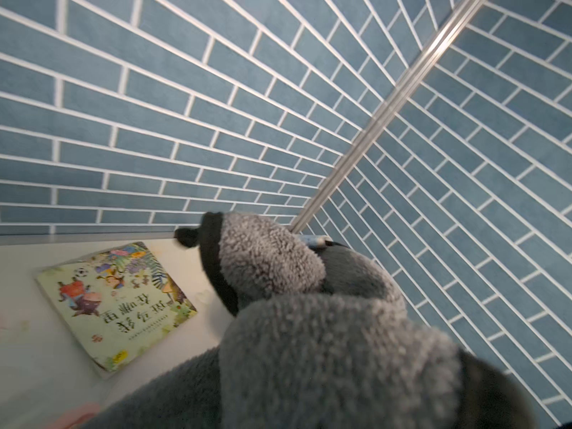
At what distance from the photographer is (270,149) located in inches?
22.14

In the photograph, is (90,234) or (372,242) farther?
(372,242)

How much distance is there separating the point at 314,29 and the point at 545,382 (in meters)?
0.765

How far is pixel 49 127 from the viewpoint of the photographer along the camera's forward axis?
326mm

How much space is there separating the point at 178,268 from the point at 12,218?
0.260 meters

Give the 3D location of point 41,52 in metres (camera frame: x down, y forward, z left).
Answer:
(-0.168, 0.278, 0.270)

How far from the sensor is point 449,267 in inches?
22.49

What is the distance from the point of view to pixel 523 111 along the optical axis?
19.73 inches

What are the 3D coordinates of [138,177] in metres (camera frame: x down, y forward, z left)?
(-0.062, 0.441, 0.268)

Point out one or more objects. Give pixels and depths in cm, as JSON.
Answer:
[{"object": "flat illustrated picture book", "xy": [114, 301], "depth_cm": 39.2}]

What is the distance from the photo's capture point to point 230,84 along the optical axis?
411 millimetres

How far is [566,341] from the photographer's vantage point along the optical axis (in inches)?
17.48

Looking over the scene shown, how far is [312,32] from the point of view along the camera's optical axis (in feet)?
1.395

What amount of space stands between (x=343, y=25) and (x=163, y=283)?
1.825 ft

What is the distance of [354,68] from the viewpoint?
527mm

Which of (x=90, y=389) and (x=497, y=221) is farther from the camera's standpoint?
(x=497, y=221)

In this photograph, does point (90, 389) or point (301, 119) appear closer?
point (90, 389)

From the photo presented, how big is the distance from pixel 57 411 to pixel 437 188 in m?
0.778
